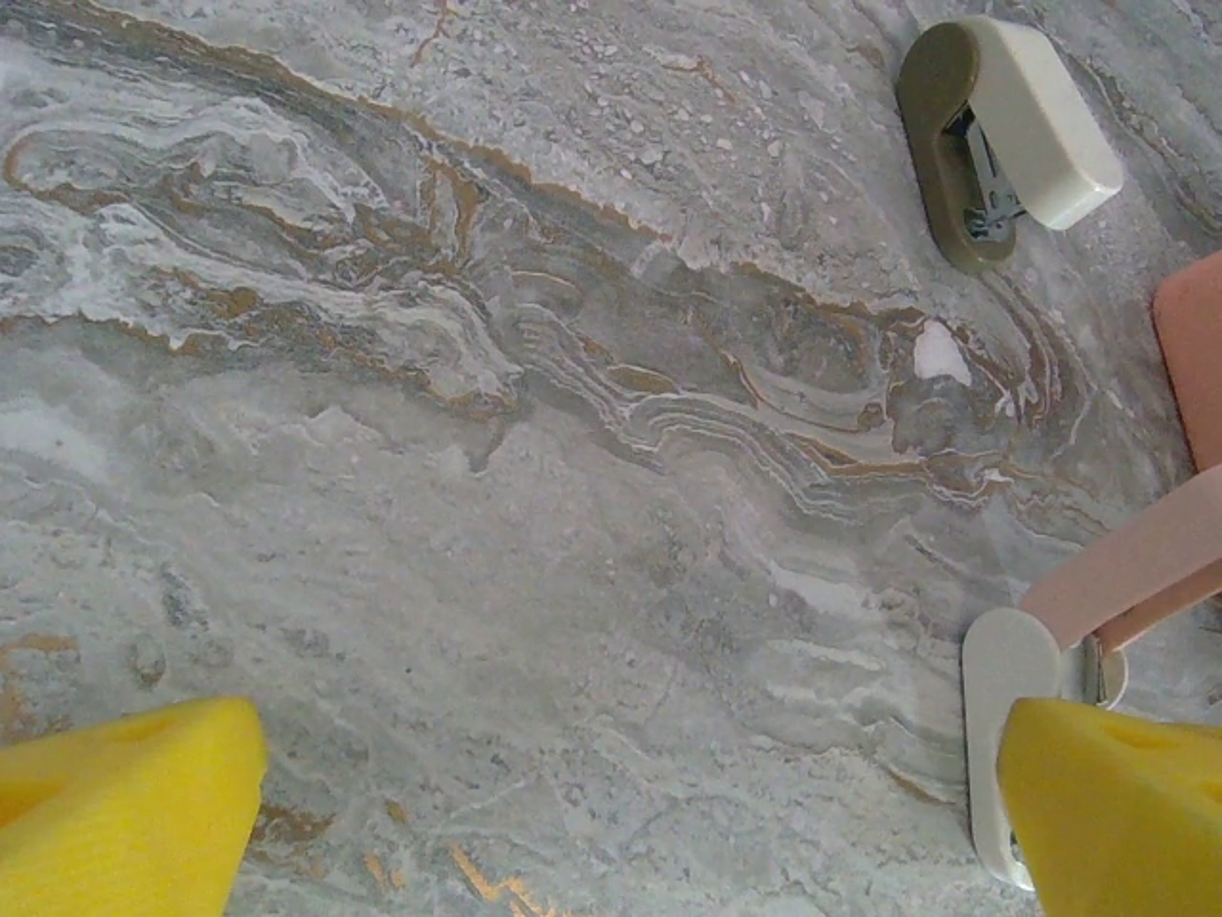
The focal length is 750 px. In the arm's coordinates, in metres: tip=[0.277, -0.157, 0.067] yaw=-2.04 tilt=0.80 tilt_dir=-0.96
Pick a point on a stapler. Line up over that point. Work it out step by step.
Stapler: at (988, 700)
Spot straight below the gripper: (505, 709)
Offset right in the image ≈ 0.121 m
Offset up in the image ≈ -0.002 m
Image right, in the arm's axes = (cos(yaw), sin(yaw)) = (cos(-2.04), sin(-2.04)) = (-0.452, -0.892)
Image up, in the arm's axes = (-sin(yaw), cos(yaw)) = (0.892, -0.452)
Move = offset right · image right + offset up · image up = 0.121 · (-0.452, -0.892) + (-0.002) · (0.892, -0.452) = (-0.056, -0.107) m
Target = tip + move = (0.277, -0.157) + (-0.056, -0.107) = (0.221, -0.264) m
Length of the move = √((-0.056)² + (-0.107)²) = 0.121 m
Already lined up (within 0.02 m)? 0.121 ≥ 0.02, so no
